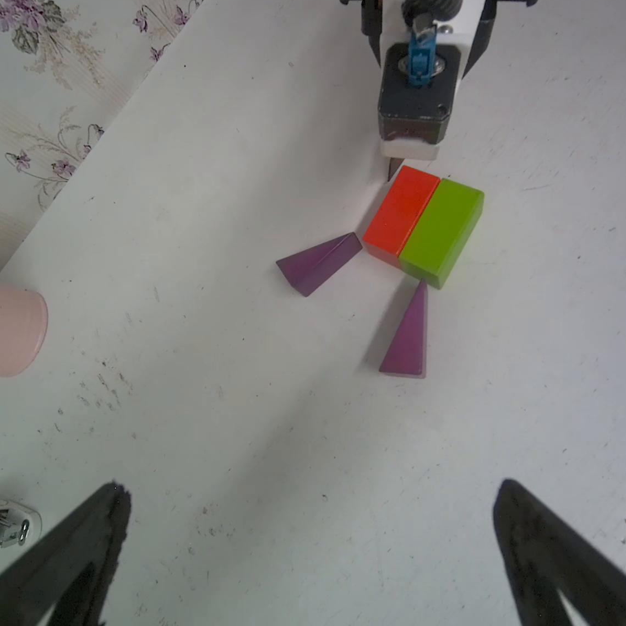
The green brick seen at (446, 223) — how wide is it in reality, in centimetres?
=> The width across the green brick seen at (446, 223) works out to 3.3 cm.
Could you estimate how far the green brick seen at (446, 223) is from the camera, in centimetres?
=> Along the camera's viewing axis, the green brick seen at (446, 223) is 24.2 cm out.
